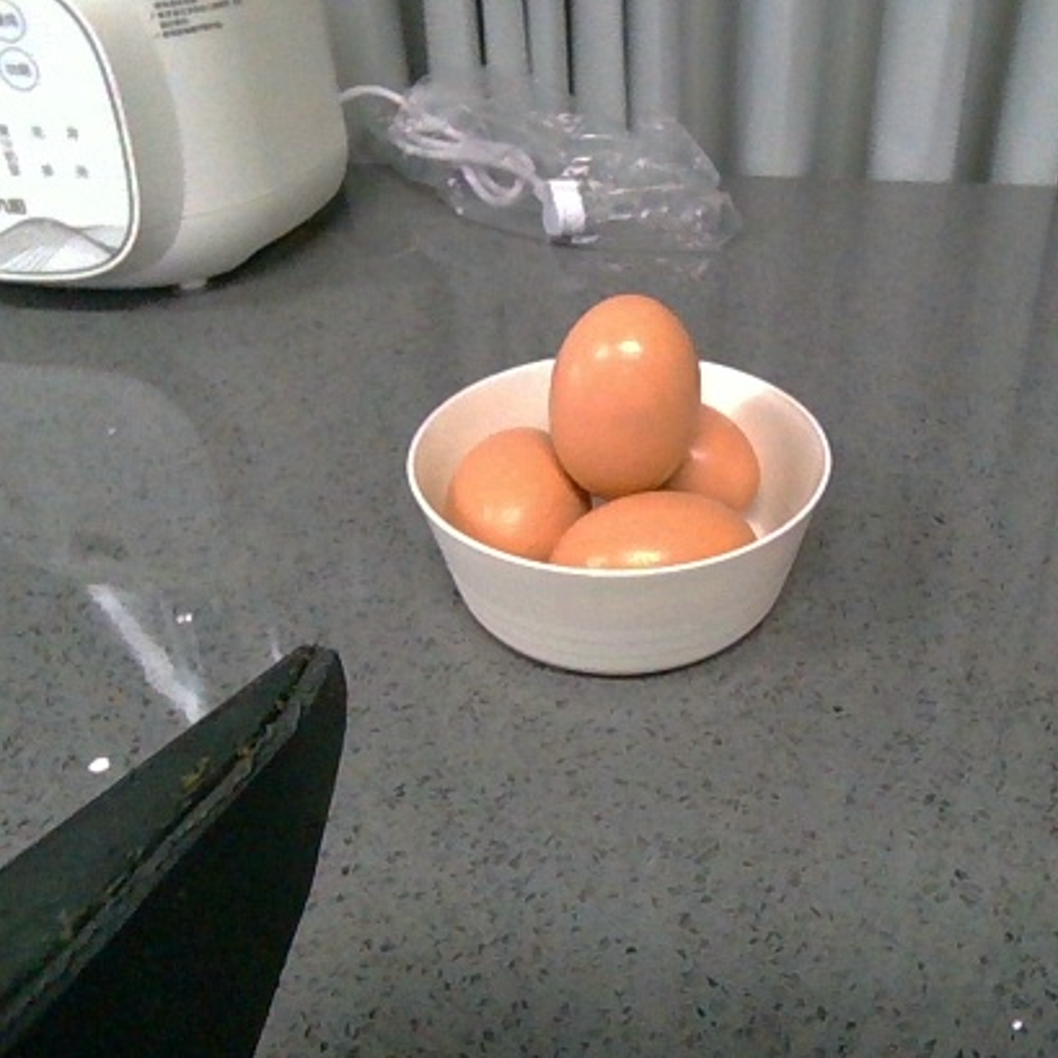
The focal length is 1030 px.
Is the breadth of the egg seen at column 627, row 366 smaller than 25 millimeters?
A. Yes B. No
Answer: B.
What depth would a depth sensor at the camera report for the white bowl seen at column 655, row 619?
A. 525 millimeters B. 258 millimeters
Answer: B.
